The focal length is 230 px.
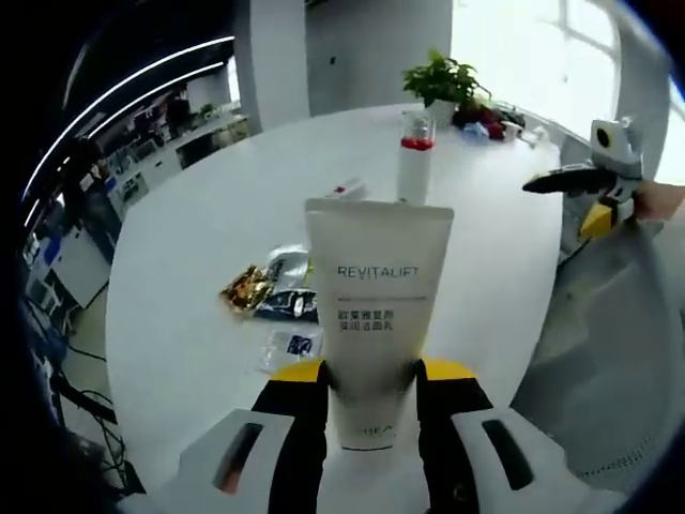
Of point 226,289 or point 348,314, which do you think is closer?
point 348,314

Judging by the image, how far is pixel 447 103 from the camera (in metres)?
0.739

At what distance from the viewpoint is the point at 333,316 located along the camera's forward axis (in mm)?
87

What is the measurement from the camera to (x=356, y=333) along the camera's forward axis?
89 millimetres

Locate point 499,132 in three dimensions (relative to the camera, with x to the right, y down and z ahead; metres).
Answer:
(0.582, -0.569, 0.728)

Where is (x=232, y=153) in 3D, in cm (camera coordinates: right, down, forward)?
(-50.2, -42.1, 68.2)

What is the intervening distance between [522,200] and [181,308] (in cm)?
67.1

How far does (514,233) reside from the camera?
12.89 inches

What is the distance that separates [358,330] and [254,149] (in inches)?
32.93

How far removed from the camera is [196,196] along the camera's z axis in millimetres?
462

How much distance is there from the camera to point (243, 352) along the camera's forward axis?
0.204 metres

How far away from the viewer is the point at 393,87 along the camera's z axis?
6.634ft

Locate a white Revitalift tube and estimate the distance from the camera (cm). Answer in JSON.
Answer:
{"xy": [377, 311], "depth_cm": 8.5}

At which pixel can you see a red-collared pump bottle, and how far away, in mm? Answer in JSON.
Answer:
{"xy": [414, 155], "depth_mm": 259}

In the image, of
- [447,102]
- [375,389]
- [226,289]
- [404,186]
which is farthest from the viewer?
[447,102]

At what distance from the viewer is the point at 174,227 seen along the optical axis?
0.372 m

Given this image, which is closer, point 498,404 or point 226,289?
point 498,404

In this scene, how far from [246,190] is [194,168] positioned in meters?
0.496

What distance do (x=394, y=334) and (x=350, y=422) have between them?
70mm
